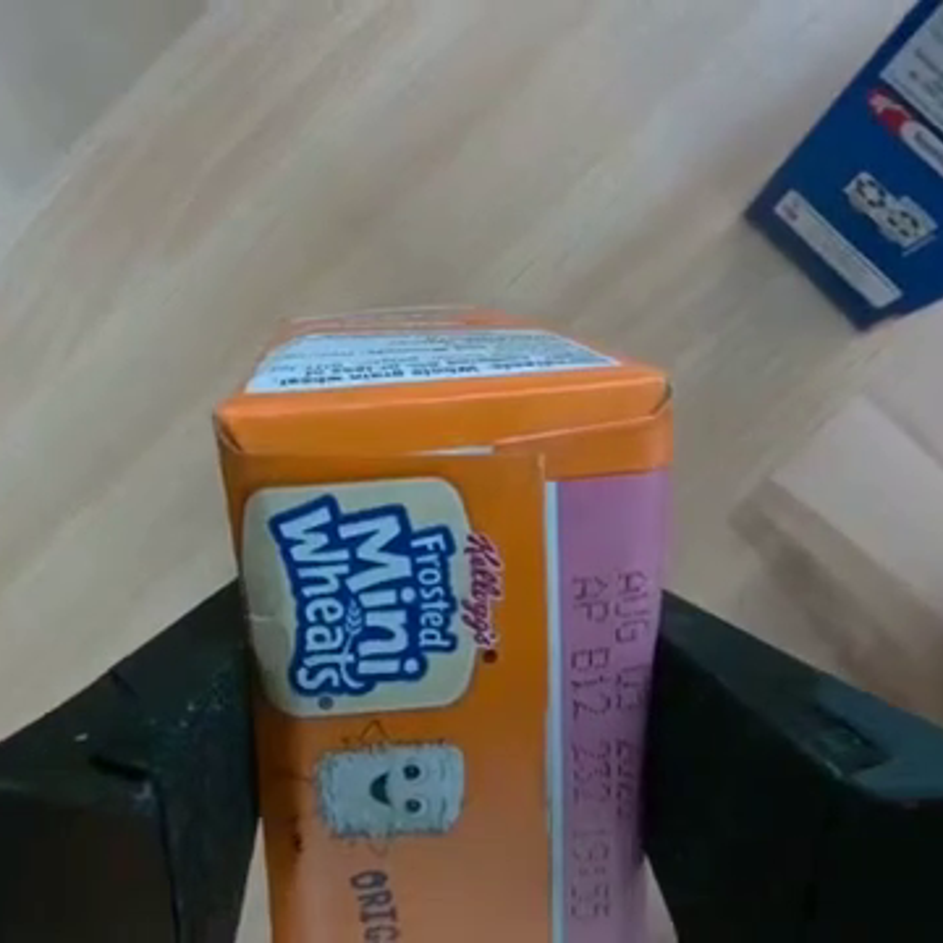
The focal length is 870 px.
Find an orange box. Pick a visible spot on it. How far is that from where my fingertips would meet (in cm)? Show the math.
Where the fingertips would meet: pixel (458, 616), depth ≈ 10.9 cm
Orange box: pixel (446, 441), depth ≈ 7.8 cm
Forward = object depth - fingertip depth = 7.8 - 10.9 = -3.1 cm
Right of the fingertips ≈ -0.4 cm
Down from the fingertips ≈ -2.1 cm
Straight-line distance = √(forward² + right² + down²) = √((-3.1)² + (-0.4)² + (-2.1)²) = 3.8 cm
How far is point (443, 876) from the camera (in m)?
0.088
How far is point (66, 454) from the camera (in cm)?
23.8
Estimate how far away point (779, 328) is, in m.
0.212
